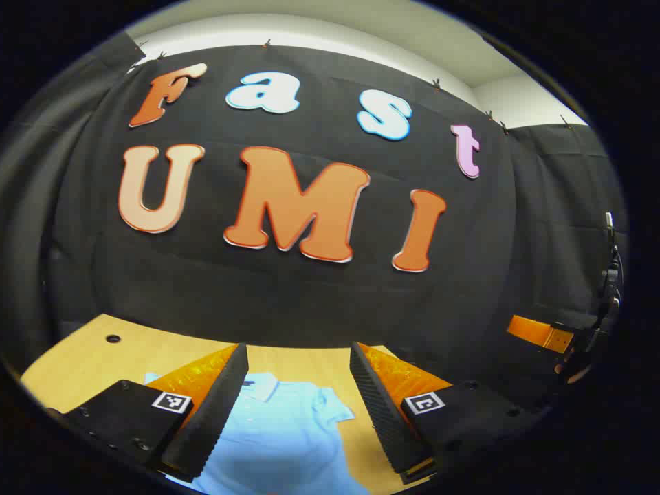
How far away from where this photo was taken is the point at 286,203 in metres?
0.59

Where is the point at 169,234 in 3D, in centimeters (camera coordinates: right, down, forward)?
(-47.1, -4.9, 52.4)

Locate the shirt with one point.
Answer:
(279, 433)

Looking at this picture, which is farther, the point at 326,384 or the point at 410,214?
the point at 410,214

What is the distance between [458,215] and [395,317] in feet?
1.56

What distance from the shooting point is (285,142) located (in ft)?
1.87

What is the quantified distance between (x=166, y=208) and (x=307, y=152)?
18.25 inches

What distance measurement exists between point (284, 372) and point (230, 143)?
82.0 centimetres

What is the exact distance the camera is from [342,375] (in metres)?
0.59

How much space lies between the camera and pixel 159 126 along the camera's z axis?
0.47 m

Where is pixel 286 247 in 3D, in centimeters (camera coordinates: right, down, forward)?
(-12.3, 0.1, 61.2)

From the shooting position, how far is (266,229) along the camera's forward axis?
1.950ft

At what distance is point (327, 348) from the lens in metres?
0.74

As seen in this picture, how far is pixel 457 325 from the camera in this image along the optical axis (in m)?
0.71

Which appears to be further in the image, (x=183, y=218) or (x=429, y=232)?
(x=429, y=232)

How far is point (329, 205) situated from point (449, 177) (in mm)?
453

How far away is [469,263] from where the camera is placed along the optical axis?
72.7 centimetres

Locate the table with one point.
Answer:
(86, 364)
